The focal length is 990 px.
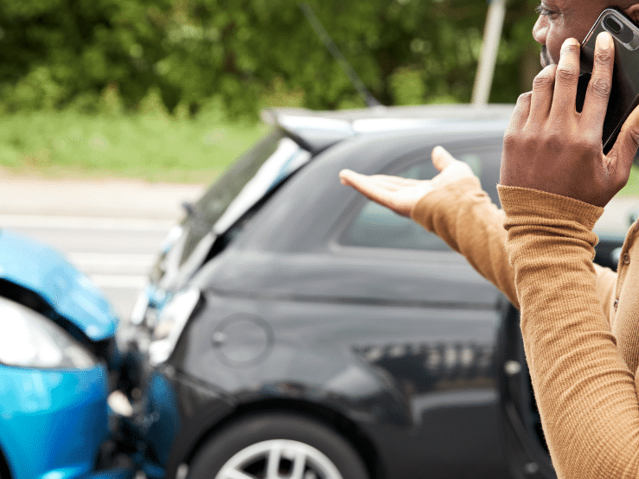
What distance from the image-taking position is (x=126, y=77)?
21.9 meters

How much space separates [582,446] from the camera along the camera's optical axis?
961 mm

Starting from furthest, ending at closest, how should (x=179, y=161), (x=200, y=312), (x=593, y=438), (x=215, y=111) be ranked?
(x=215, y=111) → (x=179, y=161) → (x=200, y=312) → (x=593, y=438)

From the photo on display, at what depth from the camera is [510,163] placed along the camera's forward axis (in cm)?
103

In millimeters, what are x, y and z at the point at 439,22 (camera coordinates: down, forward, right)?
(-4939, 22544, 2740)

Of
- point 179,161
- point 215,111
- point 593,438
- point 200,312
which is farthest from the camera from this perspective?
point 215,111

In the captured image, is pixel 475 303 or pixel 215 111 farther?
pixel 215 111

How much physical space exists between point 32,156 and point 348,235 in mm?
12804

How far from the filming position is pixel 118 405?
168 inches

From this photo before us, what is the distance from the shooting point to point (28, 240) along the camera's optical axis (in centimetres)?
410

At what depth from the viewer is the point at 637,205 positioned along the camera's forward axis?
123 inches

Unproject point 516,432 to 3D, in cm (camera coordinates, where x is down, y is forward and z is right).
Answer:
(60, 306, 61)

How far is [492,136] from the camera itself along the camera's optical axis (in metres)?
3.33

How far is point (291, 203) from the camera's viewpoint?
319 cm

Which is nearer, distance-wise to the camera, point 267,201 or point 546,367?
point 546,367

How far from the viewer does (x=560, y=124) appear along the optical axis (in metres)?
1.00

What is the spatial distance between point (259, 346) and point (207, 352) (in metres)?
0.16

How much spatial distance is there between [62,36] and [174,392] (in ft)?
65.5

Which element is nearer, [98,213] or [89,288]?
[89,288]

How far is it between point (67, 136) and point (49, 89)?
5103mm

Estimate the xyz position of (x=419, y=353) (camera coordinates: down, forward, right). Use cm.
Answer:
(35, 304, 31)

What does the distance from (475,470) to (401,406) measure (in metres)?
0.30

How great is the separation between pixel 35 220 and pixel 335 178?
8.32m
